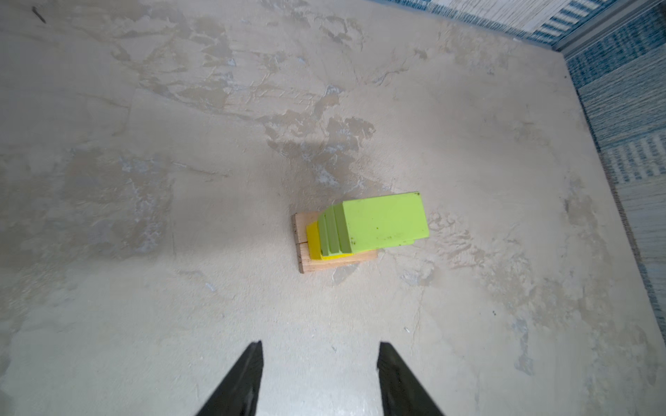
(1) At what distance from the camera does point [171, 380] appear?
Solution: Looks like 17 cm.
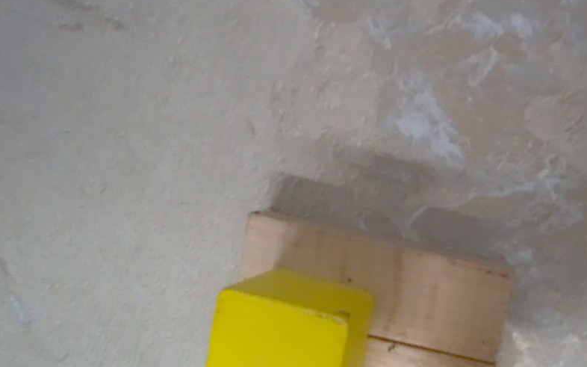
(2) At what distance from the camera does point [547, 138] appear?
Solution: Looks like 14 cm.
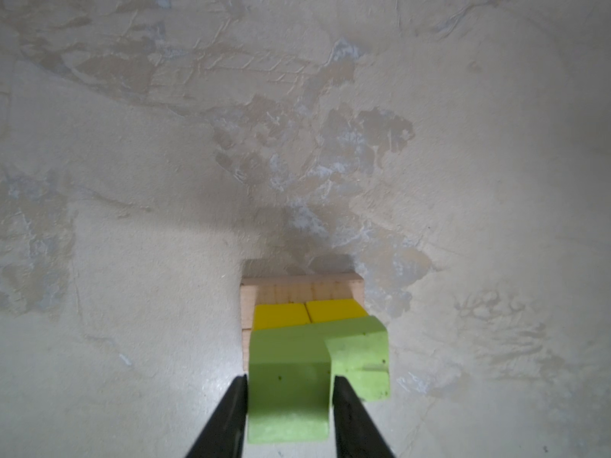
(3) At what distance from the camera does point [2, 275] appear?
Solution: Looks like 14 cm.
